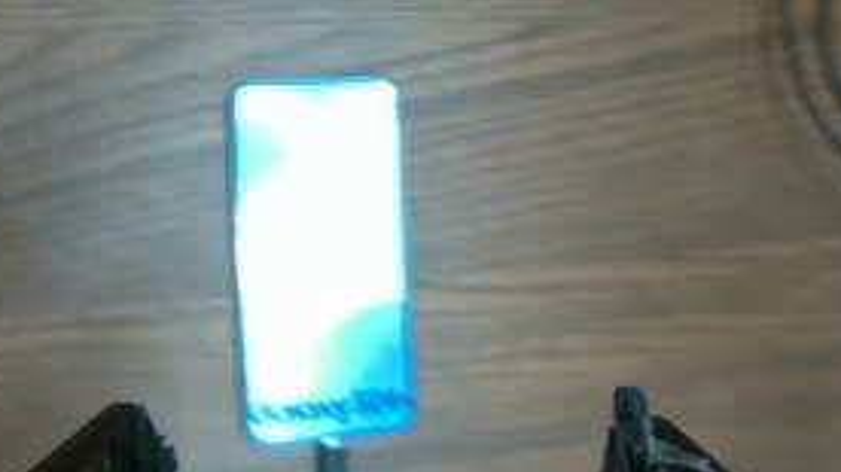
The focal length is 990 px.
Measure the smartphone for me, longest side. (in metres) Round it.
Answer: 0.16
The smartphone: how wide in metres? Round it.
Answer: 0.08
